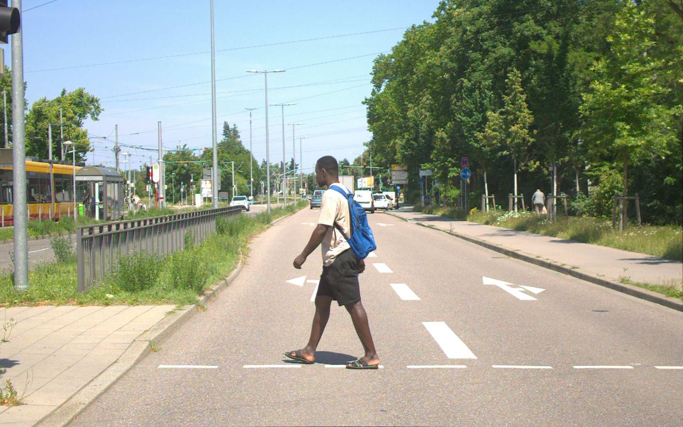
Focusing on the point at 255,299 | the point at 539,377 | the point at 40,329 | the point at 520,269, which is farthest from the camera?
the point at 520,269

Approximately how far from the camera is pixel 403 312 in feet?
50.0

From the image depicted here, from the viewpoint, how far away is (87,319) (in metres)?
13.4

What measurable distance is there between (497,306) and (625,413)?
7.70 m

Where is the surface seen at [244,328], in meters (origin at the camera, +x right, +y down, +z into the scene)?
(-1.04, 1.30, 13.35)

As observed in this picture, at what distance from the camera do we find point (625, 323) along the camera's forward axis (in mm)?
14068

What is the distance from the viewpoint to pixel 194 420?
807 centimetres

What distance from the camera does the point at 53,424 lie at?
770 cm

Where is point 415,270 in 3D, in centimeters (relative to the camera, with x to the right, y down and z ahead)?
(148, 119, 2352)

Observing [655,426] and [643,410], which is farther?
[643,410]

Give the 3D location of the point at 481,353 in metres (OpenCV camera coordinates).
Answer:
(1.32, 1.33, 11.38)

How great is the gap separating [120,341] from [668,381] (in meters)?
4.98

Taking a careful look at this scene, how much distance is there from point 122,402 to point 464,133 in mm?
62578

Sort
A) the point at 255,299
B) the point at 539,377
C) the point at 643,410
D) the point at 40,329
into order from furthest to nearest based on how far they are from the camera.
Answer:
the point at 255,299, the point at 40,329, the point at 539,377, the point at 643,410

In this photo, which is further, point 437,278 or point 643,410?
point 437,278

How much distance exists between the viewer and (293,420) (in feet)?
26.5

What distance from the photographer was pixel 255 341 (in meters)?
12.2

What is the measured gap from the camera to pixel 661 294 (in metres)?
17.1

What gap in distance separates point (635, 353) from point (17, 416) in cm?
605

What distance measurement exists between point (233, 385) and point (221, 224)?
2466 cm

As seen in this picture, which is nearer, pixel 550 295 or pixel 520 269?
pixel 550 295

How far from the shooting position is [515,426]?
309 inches

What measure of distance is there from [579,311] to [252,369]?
6.46m
